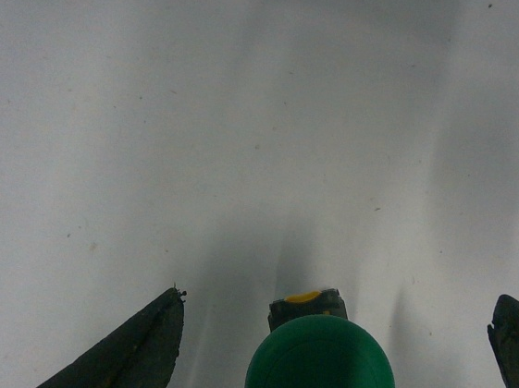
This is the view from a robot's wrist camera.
- Camera-to-green button range, in cm? No need to be exact.
= 9
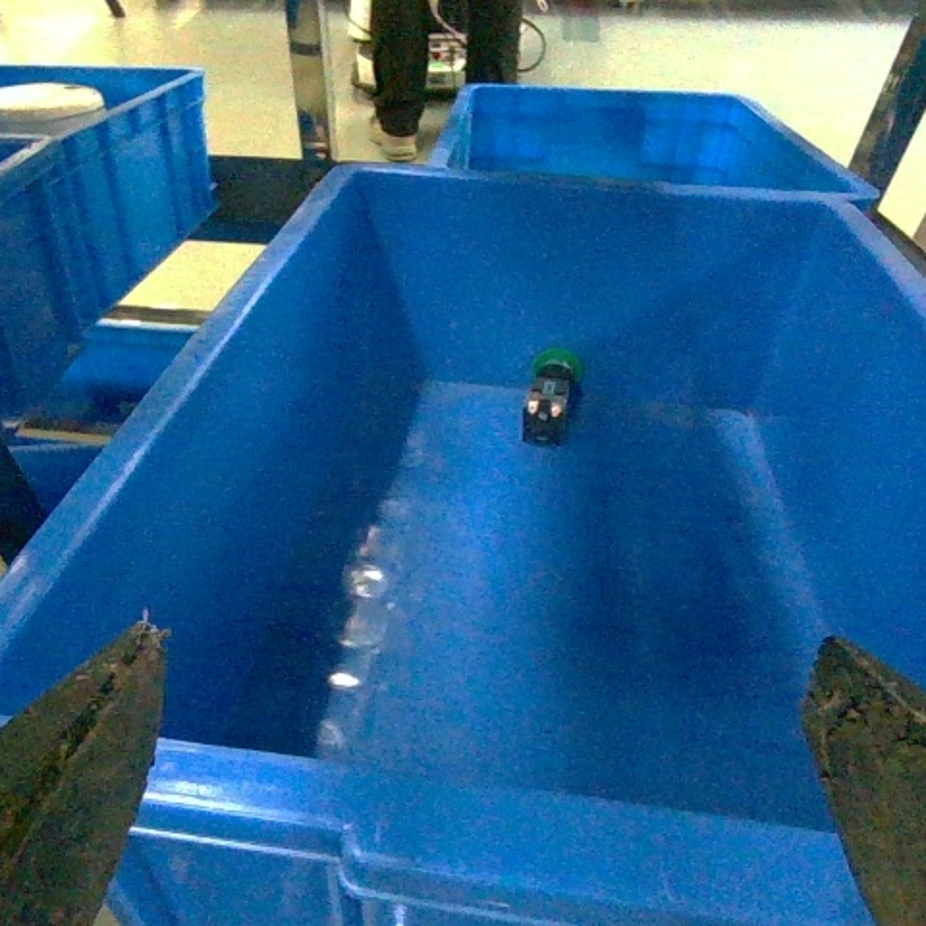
- Camera-to-large blue bin near 591,849 range, in cm? No need to be exact.
= 16
